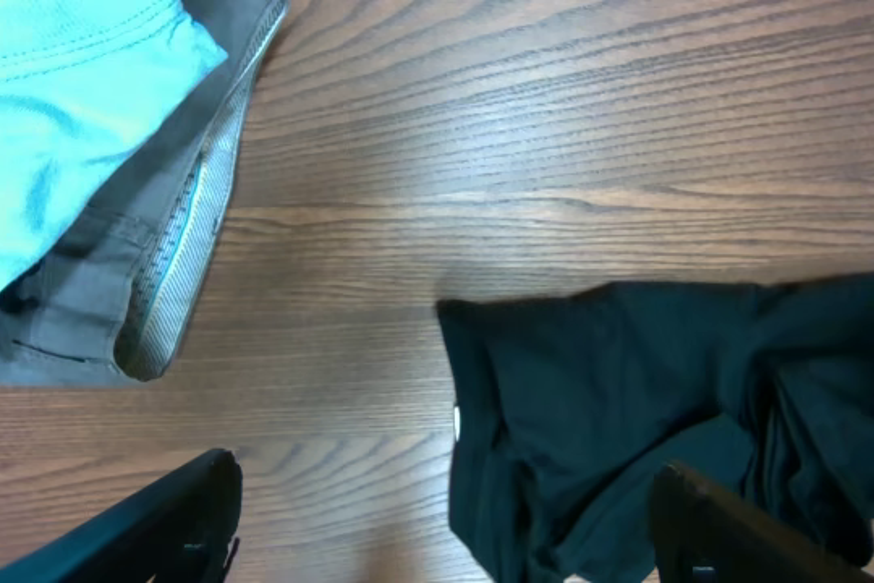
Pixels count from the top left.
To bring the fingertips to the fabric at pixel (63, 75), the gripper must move 12.6 centimetres to the left, 6.1 centimetres up and 11.3 centimetres forward.
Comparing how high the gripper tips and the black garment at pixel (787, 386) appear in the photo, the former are lower.
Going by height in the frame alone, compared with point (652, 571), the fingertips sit higher.
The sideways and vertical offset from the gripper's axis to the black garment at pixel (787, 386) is 21.4 centimetres to the right and 12.6 centimetres down.
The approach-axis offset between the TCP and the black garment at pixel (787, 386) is 20.0 centimetres.
